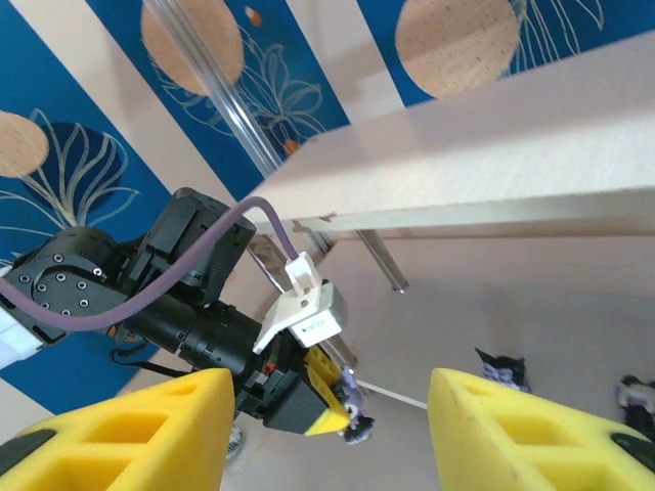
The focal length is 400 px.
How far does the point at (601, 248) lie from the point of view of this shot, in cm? 60.0 centimeters
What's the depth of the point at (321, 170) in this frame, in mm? 433 millimeters
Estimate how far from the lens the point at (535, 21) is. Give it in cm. 48.4 centimeters
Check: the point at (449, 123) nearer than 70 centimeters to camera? Yes
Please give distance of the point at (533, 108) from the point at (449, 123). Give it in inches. 2.9 inches
